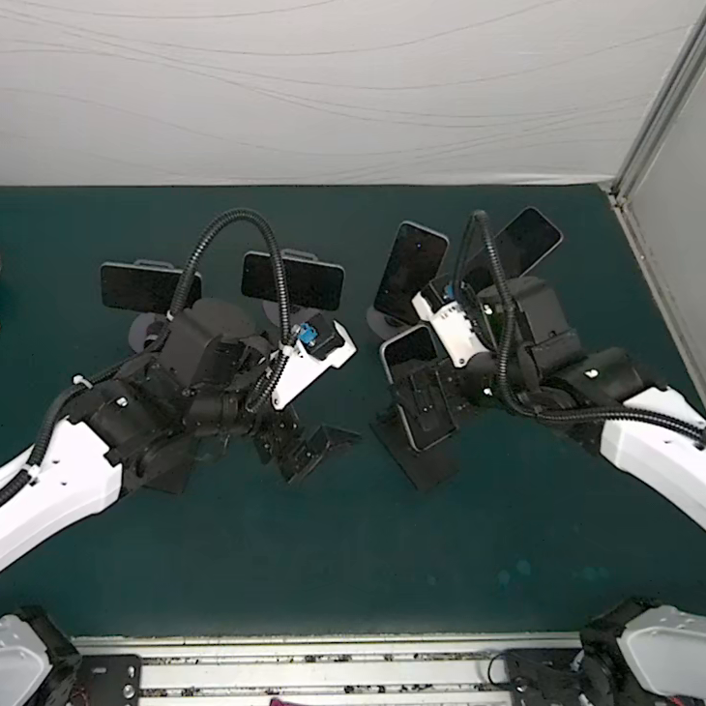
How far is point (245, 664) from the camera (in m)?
0.78
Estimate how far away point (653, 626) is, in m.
0.64
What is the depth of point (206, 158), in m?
1.23
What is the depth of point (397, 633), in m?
0.80
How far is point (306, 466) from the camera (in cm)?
66.1
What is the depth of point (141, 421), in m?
0.56
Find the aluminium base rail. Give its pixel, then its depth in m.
(85, 687), 0.750 m
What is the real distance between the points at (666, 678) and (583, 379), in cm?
27.9
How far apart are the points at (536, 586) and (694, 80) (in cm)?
77.8
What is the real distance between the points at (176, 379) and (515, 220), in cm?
63.3
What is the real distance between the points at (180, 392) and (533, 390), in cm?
30.5
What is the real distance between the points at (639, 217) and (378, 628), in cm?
87.7
